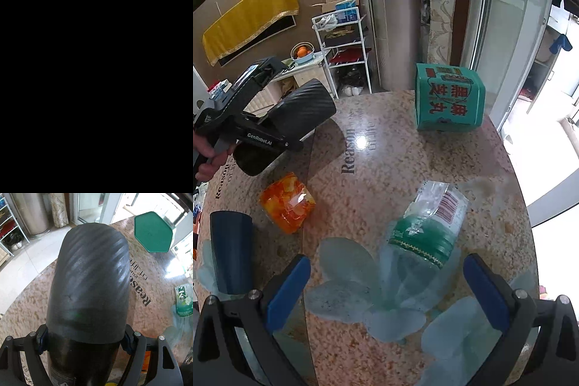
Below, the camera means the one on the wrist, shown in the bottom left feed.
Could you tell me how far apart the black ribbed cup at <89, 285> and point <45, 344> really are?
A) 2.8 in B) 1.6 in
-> A) 2.8 in
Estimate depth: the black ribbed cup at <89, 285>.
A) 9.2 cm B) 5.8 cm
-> B) 5.8 cm
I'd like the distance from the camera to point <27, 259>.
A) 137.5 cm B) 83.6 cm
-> B) 83.6 cm
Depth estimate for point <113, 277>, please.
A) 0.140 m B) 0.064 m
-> B) 0.064 m
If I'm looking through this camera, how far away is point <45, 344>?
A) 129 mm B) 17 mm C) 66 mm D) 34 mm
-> C) 66 mm
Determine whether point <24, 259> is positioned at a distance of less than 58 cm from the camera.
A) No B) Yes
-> A) No
